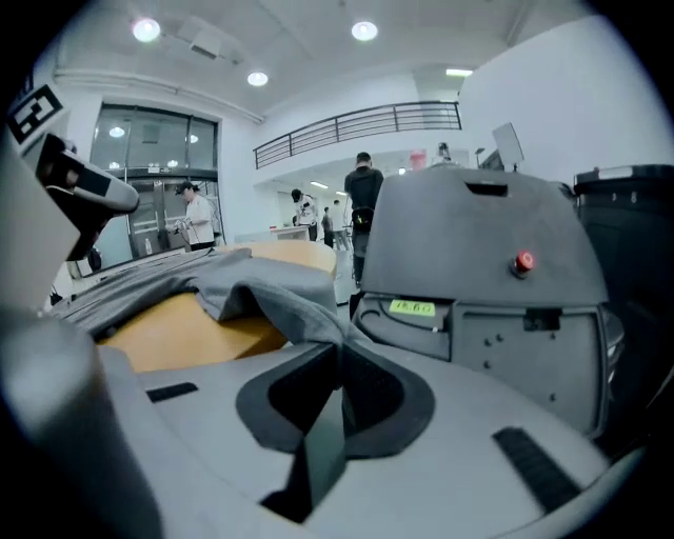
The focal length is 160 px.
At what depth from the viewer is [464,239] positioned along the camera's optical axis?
8.67 inches

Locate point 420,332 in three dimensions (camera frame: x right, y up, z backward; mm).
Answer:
(95, -81, -164)

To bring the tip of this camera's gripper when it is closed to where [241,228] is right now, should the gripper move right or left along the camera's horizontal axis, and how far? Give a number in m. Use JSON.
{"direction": "left", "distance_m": 3.126}

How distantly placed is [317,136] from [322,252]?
15.815ft

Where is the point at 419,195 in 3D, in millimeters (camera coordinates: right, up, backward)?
(172, 145, -304)

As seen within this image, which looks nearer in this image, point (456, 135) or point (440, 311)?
point (440, 311)

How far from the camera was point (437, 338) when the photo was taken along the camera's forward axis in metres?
0.149

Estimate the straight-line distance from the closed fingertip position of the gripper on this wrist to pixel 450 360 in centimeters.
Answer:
12.7

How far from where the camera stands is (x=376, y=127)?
307.5 centimetres

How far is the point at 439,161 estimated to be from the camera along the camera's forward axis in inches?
28.96

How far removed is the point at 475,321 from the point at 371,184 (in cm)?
161.8

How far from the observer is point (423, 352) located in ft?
0.458

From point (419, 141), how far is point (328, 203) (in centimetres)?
480.0

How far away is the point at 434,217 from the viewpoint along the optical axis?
26.5cm

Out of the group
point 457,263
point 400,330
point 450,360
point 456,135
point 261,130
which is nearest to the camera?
point 450,360

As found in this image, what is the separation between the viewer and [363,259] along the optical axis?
1.811 m

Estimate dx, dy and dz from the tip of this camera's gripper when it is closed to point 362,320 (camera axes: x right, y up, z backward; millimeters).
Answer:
(38, -24, -95)

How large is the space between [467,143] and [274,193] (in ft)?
20.623

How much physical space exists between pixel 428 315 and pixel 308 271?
191 mm

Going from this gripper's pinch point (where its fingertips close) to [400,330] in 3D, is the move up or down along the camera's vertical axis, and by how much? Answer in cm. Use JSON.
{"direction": "down", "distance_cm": 2.7}

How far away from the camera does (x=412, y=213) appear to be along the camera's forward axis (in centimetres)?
28.9

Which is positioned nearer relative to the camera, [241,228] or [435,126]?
[435,126]

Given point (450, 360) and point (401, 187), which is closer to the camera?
point (450, 360)

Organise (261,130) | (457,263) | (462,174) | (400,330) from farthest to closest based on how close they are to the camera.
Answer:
(261,130), (462,174), (457,263), (400,330)

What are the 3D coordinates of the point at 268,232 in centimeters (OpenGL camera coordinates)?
(-108.4, 46.7, -227.2)

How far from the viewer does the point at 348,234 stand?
5.038m

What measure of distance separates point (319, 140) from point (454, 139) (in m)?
3.308
